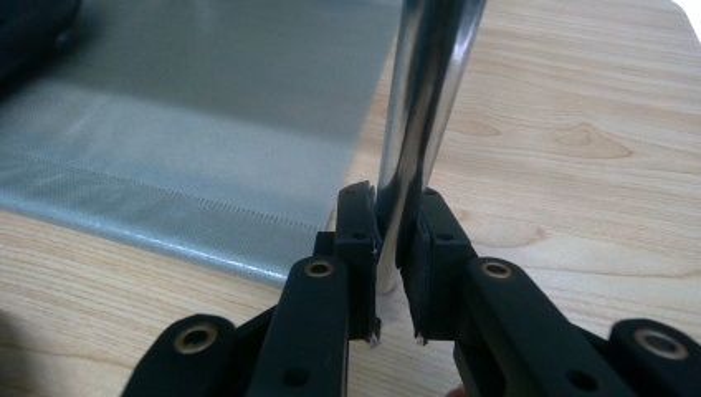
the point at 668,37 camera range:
253 millimeters
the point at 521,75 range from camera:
225 millimeters
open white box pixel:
not in this picture
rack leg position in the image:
420,91
